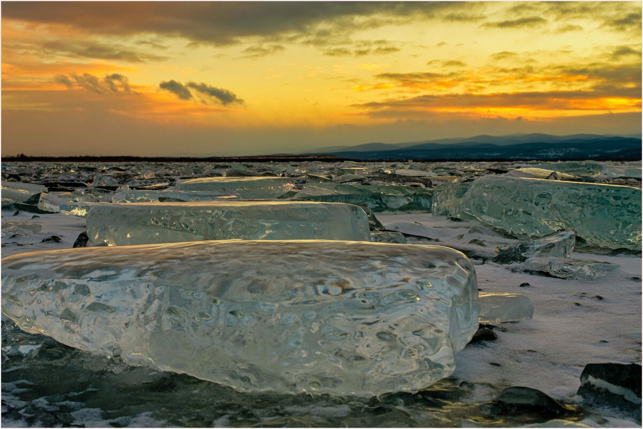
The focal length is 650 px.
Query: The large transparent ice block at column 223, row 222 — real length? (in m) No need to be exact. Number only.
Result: 0.9
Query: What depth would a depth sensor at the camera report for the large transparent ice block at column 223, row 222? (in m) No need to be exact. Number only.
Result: 2.1
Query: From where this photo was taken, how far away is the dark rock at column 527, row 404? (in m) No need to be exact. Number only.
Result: 1.2
